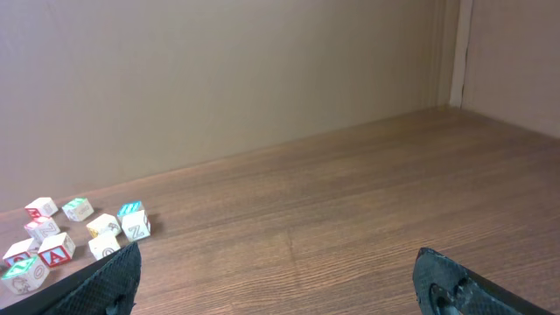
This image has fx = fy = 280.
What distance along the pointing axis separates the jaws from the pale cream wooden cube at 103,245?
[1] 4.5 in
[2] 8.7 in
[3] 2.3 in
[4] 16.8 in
[2]
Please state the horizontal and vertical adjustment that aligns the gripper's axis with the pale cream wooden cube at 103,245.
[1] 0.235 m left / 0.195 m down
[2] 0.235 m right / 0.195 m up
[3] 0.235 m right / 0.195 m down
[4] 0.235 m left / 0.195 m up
[1]
